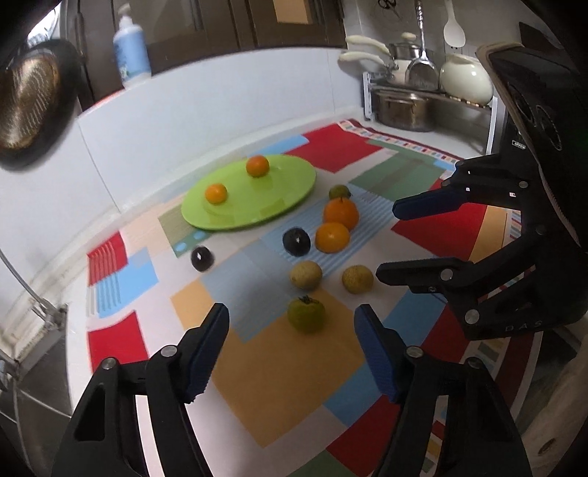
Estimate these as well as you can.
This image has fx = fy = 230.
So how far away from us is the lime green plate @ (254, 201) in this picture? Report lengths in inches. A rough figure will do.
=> Looks like 13 in.
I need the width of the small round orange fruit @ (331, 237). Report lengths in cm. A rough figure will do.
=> Best guess: 4 cm.
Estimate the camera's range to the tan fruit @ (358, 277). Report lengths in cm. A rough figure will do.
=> That's 18 cm.
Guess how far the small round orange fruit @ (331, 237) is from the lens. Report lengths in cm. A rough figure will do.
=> Roughly 22 cm.
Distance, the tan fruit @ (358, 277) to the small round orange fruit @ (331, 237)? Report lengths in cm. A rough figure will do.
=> Just about 5 cm.
